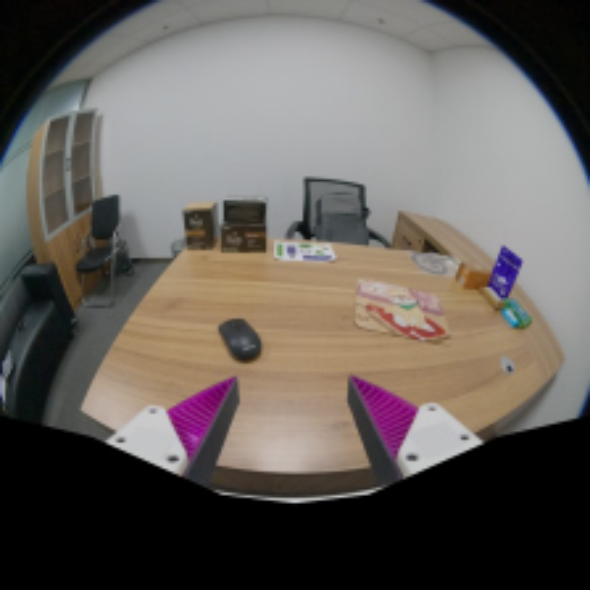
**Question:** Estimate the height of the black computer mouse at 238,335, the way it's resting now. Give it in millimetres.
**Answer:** 29 mm

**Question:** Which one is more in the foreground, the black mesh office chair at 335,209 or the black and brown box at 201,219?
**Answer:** the black and brown box

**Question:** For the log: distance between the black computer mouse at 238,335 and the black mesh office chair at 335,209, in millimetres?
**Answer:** 1163 mm

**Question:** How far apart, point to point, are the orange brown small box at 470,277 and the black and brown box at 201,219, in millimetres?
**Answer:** 936 mm

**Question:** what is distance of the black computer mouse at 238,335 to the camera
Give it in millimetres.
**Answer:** 397 mm

